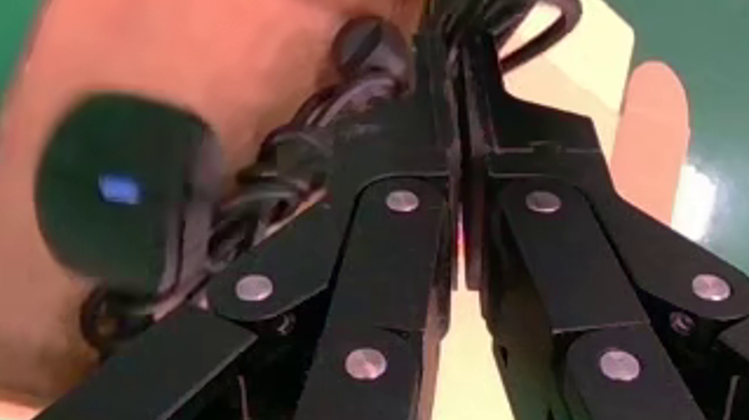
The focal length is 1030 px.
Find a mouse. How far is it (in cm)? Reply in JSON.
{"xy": [130, 167], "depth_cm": 42.3}
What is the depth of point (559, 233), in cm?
11.2
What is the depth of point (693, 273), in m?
0.106
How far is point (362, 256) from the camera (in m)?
0.108
